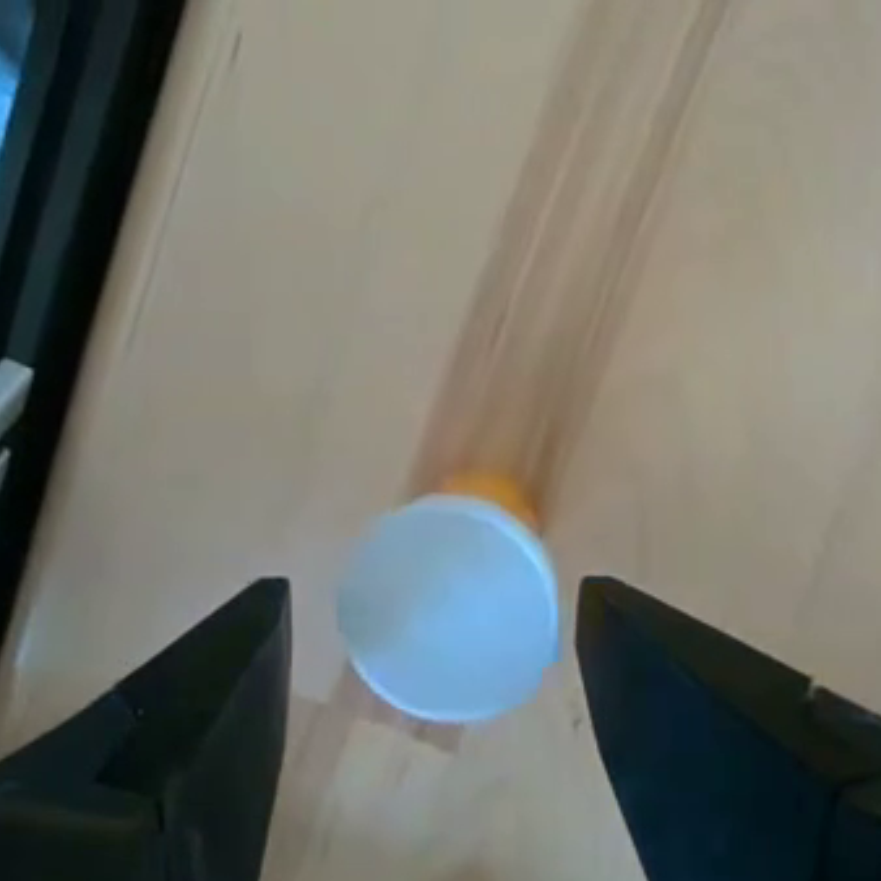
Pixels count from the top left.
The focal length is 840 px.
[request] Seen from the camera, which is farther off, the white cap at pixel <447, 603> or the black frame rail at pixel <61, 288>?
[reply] the black frame rail
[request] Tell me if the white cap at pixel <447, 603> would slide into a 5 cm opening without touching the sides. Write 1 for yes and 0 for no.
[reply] 1
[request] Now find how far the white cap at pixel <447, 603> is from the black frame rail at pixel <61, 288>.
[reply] 11.1 cm
